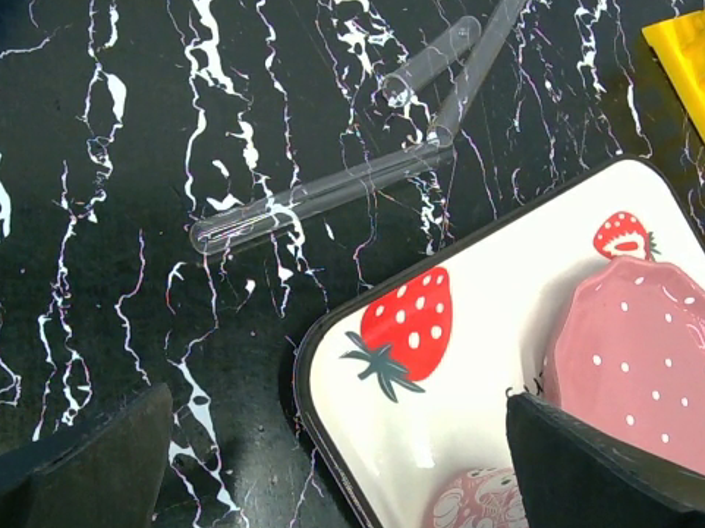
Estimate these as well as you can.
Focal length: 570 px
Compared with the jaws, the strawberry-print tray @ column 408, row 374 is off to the right.
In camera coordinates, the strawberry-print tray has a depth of 12.9 inches.
